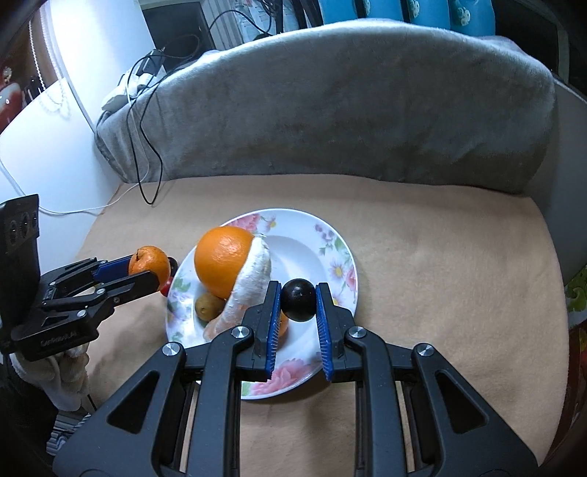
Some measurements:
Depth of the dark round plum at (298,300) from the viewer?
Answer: Estimated at 4.5 inches.
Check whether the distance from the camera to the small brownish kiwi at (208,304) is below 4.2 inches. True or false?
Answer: false
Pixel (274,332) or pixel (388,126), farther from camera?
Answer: Pixel (388,126) is the farther one.
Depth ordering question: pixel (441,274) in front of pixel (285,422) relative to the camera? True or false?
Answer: false
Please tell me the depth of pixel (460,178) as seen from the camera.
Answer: Its depth is about 8.5 inches.
